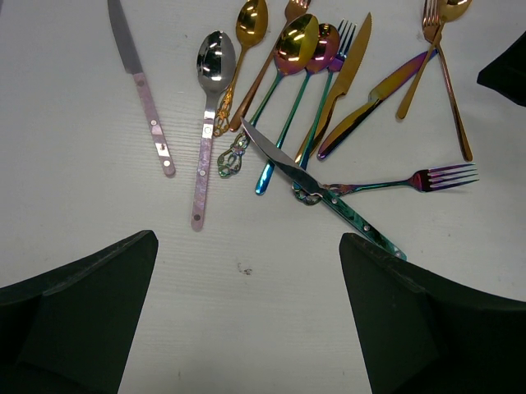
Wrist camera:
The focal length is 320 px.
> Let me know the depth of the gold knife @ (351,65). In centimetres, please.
Approx. 37.2 cm
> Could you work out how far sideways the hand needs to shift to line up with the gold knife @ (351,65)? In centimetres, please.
11.1 cm right
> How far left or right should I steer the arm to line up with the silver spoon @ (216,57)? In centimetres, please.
4.1 cm left
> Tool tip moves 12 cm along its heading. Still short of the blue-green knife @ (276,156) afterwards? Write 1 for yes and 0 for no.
1
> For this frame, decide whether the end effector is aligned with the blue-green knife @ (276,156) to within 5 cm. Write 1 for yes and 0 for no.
0
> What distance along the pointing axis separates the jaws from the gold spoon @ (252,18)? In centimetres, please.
Approx. 29.4 cm
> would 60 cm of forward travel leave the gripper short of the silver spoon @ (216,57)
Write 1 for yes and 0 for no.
0
